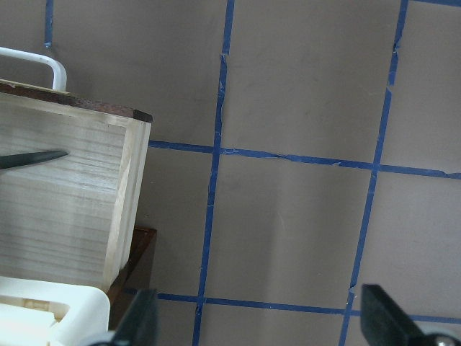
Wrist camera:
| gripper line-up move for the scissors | left: 26 centimetres, up: 5 centimetres |
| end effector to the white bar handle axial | 18 centimetres |
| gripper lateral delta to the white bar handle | left: 18 centimetres |
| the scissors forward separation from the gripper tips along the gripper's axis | 21 centimetres |
